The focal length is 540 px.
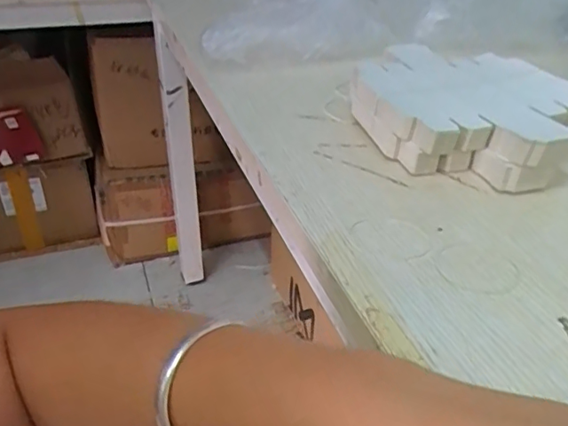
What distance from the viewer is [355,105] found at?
54.6 centimetres

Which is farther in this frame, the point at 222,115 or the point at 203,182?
the point at 203,182

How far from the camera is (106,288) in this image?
4.990ft

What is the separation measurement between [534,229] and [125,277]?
1253 millimetres

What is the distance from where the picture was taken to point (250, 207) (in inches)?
57.94

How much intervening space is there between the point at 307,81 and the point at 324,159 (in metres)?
0.250

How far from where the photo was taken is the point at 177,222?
1406 mm

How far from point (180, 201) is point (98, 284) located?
385 mm

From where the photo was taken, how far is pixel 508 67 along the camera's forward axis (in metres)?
0.564

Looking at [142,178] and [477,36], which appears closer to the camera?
[477,36]

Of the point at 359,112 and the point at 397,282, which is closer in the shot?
the point at 397,282

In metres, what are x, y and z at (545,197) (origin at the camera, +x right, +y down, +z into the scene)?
(0.220, -0.013, 0.454)

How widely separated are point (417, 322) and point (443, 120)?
20.4cm

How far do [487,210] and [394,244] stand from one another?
0.307ft

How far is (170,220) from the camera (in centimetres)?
142.5

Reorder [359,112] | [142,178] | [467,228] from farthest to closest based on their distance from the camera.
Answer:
1. [142,178]
2. [359,112]
3. [467,228]

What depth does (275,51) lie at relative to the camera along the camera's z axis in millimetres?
650

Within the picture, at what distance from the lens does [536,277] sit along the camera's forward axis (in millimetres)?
366

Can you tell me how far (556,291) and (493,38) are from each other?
478 mm

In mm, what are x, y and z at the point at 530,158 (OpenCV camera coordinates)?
(199, -44, 435)

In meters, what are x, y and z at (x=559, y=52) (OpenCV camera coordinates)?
(0.389, -0.226, 0.762)

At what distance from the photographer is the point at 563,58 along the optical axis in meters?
0.761

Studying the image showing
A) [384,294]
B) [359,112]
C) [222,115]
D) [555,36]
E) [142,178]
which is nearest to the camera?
[384,294]
